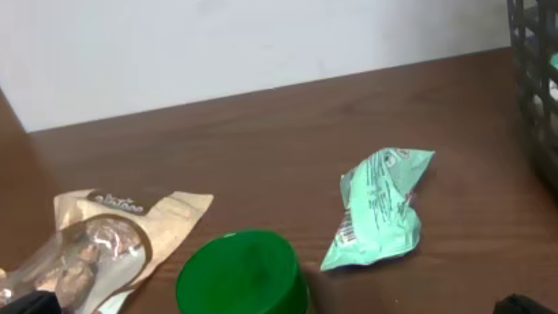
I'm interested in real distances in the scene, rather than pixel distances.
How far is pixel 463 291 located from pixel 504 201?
0.098 meters

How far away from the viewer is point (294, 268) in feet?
0.731

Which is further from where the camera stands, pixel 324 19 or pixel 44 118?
pixel 44 118

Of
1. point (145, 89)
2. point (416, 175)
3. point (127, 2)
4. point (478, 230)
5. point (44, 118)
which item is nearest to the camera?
point (478, 230)

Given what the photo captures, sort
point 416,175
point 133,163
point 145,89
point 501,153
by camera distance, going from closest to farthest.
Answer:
point 416,175, point 501,153, point 133,163, point 145,89

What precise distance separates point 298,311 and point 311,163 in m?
0.246

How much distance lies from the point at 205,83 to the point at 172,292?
37.1 cm

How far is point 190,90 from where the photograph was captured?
65.6 cm

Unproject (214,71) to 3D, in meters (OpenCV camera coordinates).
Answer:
(-0.092, -0.122, 0.635)

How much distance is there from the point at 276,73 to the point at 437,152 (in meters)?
0.283

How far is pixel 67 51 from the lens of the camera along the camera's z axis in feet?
2.103

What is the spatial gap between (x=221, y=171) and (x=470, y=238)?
0.262 meters

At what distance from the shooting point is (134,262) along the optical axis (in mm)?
370

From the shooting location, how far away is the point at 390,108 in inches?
20.02

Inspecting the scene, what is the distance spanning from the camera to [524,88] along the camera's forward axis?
1.087 ft

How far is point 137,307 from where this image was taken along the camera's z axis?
1.112 ft

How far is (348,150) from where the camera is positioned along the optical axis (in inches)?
18.02

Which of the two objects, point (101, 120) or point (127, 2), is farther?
point (101, 120)

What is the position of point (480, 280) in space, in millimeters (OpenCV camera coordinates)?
(131, 80, 287)

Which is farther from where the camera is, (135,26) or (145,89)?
(145,89)

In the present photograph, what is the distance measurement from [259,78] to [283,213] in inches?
11.45

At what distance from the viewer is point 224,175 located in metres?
0.473

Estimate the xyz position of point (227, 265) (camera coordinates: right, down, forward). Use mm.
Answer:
(-28, 58, 236)
